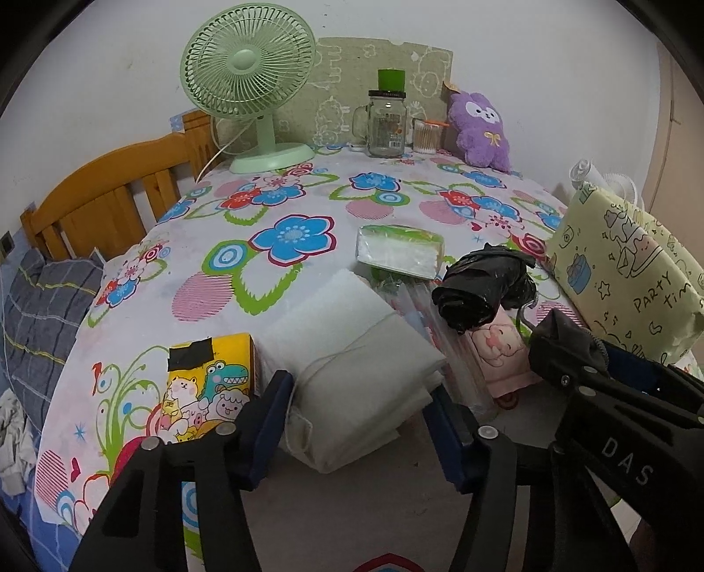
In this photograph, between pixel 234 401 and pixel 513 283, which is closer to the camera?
pixel 234 401

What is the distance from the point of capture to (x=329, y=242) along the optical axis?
0.239 meters

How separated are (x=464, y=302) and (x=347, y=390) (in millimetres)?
76

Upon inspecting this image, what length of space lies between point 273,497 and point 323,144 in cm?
65.7

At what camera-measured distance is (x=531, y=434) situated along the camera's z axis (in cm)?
11.4

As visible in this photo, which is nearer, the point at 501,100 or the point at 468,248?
the point at 468,248

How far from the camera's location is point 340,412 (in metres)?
0.097

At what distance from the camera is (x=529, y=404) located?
5.00 inches

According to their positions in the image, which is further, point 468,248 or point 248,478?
point 468,248

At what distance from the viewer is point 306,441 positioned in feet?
0.325

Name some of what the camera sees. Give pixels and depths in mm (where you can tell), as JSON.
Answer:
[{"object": "headboard", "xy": [109, 198]}, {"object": "jar", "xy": [386, 126], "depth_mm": 418}]

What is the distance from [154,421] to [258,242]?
0.182 metres

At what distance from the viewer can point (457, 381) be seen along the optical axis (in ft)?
0.404

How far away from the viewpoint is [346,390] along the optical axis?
0.101 meters

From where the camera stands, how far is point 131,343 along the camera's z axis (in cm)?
15.3

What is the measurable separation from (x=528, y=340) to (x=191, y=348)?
0.692ft

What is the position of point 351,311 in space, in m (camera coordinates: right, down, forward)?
(-0.002, 0.002, 0.124)

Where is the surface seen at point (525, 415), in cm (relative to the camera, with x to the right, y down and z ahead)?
(9.7, 6.1, 12.3)
